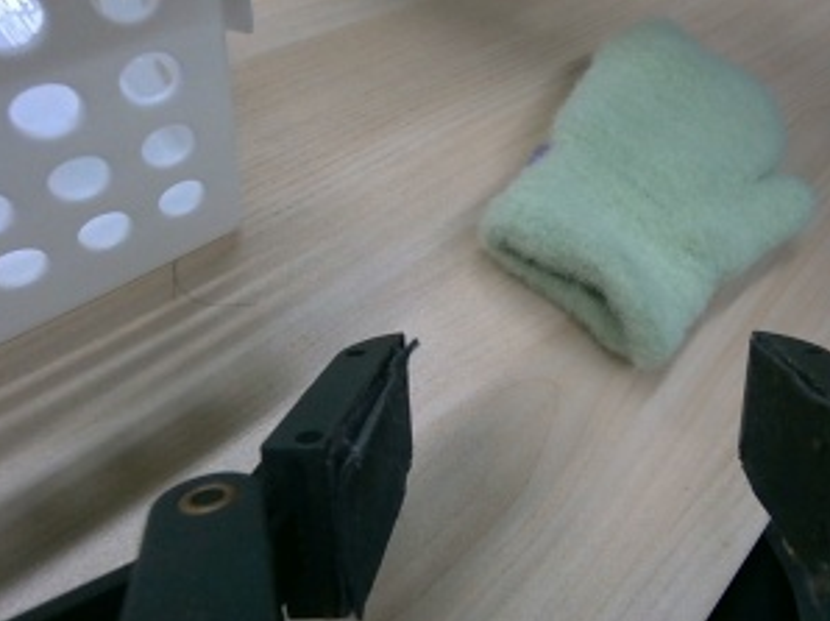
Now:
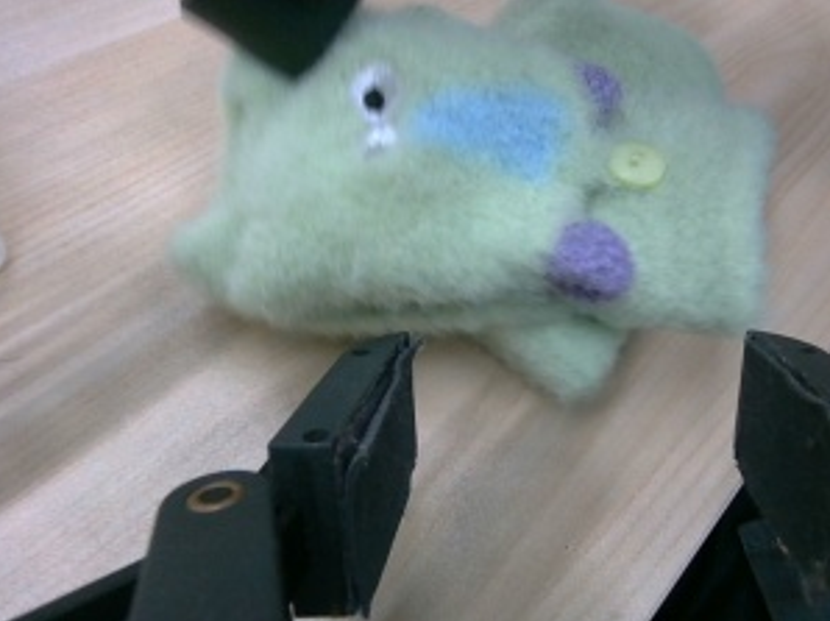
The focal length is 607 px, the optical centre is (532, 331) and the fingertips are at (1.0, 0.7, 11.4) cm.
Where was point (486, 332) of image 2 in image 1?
[590, 307]
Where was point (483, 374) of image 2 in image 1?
[577, 341]
